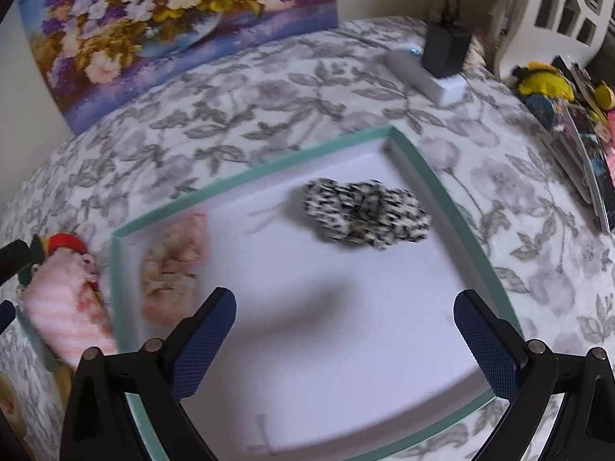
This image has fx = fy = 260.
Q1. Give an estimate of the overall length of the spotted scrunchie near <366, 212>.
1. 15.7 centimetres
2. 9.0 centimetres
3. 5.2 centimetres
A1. 2

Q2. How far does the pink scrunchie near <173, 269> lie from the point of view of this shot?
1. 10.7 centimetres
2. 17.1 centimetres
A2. 2

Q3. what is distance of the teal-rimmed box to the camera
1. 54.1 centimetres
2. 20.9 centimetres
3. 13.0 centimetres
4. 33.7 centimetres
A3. 2

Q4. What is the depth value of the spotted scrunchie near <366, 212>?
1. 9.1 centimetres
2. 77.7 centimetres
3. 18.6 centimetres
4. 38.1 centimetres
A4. 3

